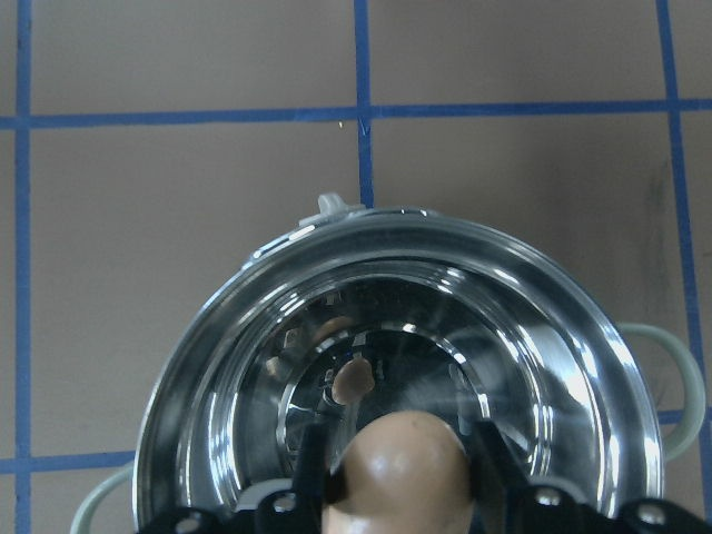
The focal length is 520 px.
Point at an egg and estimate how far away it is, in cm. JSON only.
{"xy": [398, 481], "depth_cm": 14.7}
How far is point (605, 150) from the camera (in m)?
0.415
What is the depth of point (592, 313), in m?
0.230
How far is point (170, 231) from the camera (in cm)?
38.7
